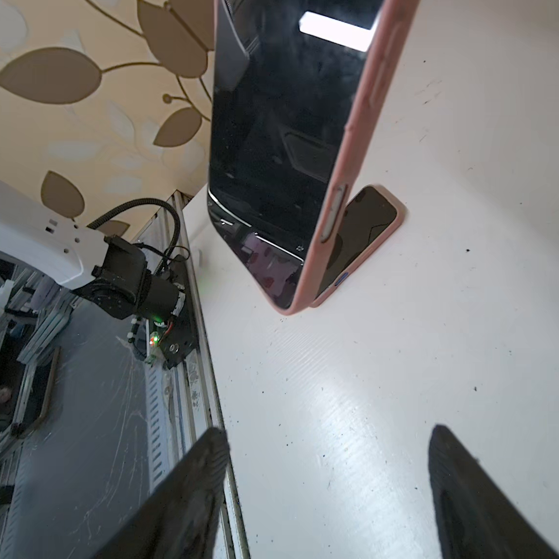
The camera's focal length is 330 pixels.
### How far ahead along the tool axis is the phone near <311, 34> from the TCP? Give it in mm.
approximately 40 millimetres

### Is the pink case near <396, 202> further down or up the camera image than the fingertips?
up

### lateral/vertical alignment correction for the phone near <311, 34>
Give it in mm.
left 2 millimetres / up 98 millimetres

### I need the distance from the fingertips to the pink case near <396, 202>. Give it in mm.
approximately 318 millimetres

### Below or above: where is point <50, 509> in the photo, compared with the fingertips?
below

